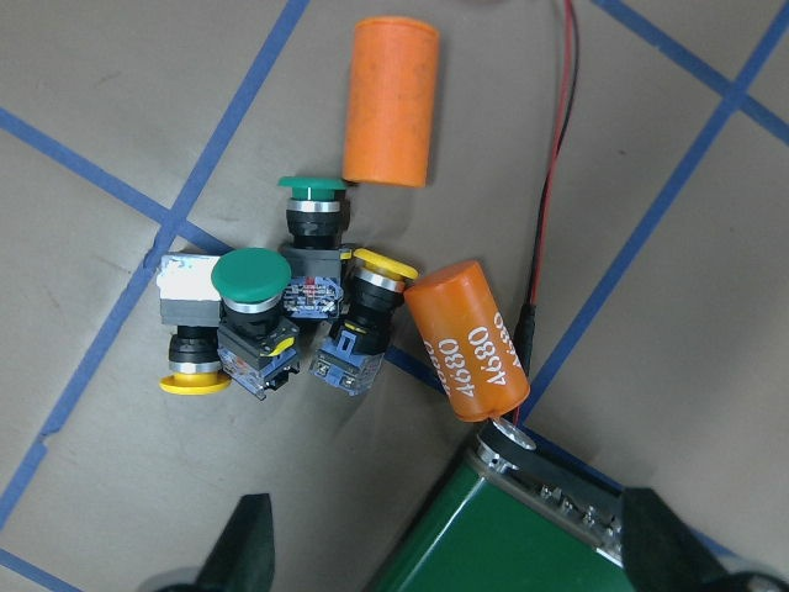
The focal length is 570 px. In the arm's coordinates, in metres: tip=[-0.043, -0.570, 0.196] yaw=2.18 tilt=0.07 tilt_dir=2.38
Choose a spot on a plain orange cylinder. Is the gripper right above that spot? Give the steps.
Plain orange cylinder: pixel (396, 48)
Going straight down, the gripper lands at: (399, 360)
Error right in the picture ≈ -0.002 m
Error up in the picture ≈ 0.168 m
Picture right, in the arm's axes = (cos(yaw), sin(yaw)) = (cos(2.18), sin(2.18)) = (-0.572, 0.820)
Picture up, in the arm's axes = (-sin(yaw), cos(yaw)) = (-0.820, -0.572)
Move = error right * picture right + error up * picture up = -0.002 * (-0.572, 0.820) + 0.168 * (-0.820, -0.572) = (-0.137, -0.098) m
Target = tip + move = (-0.043, -0.570) + (-0.137, -0.098) = (-0.180, -0.668) m
Distance to move = sqrt((-0.137)^2 + (-0.098)^2) = 0.168 m
Lined up (within 0.02 m)? 0.168 >= 0.02, so no
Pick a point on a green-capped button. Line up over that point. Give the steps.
Green-capped button: pixel (248, 276)
Going straight down, the gripper lands at: (399, 360)
Error right in the picture ≈ -0.077 m
Error up in the picture ≈ 0.057 m
Picture right, in the arm's axes = (cos(yaw), sin(yaw)) = (cos(2.18), sin(2.18)) = (-0.572, 0.820)
Picture up, in the arm's axes = (-sin(yaw), cos(yaw)) = (-0.820, -0.572)
Move = error right * picture right + error up * picture up = -0.077 * (-0.572, 0.820) + 0.057 * (-0.820, -0.572) = (-0.003, -0.096) m
Target = tip + move = (-0.043, -0.570) + (-0.003, -0.096) = (-0.046, -0.666) m
Distance to move = sqrt((-0.003)^2 + (-0.096)^2) = 0.096 m
Lined up before moving (within 0.02 m)? 0.096 >= 0.02, so no
